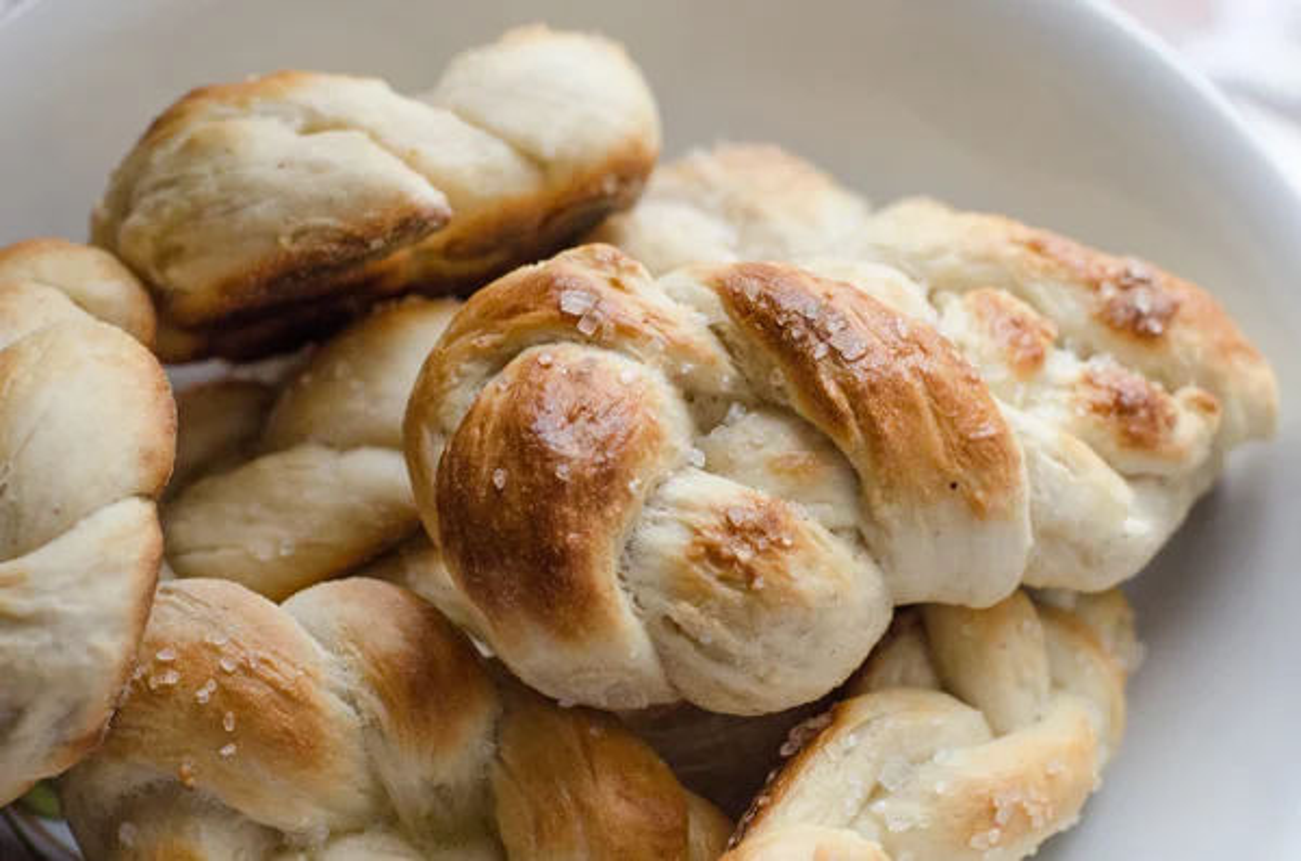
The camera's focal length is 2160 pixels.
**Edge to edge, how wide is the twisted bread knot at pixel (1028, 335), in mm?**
53 mm

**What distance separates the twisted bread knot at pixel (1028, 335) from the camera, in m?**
0.327 m

